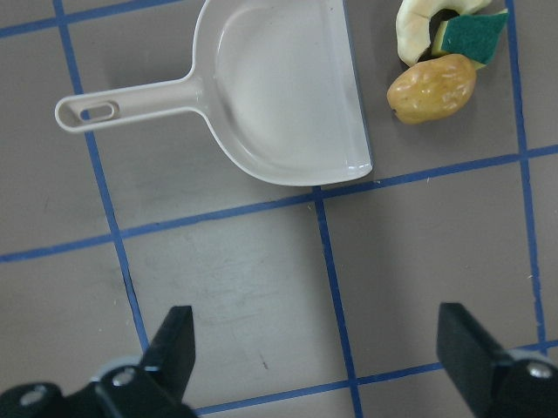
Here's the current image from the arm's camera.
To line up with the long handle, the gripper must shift left.
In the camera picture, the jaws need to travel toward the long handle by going up.
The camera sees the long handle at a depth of 37 centimetres.
